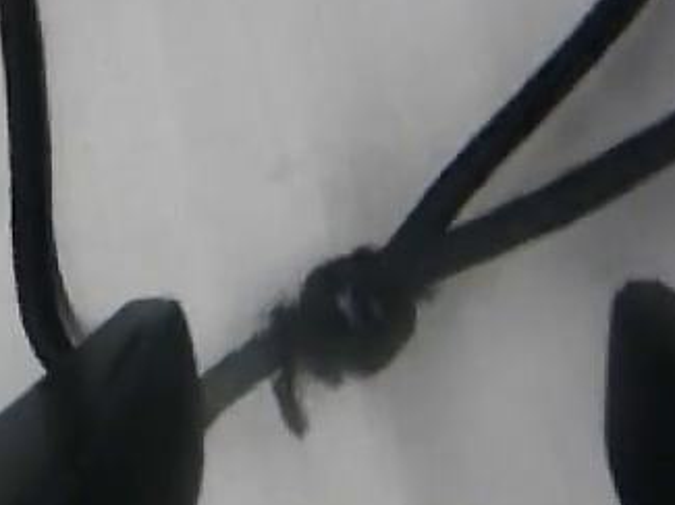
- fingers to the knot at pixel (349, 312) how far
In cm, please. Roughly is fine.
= 7
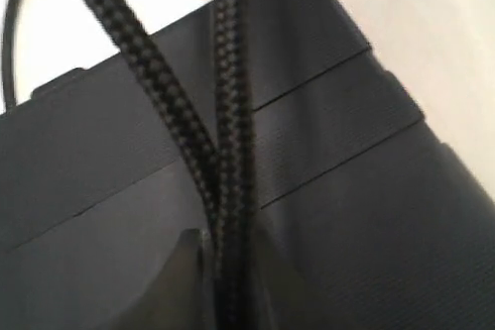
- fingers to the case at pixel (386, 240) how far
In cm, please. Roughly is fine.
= 8
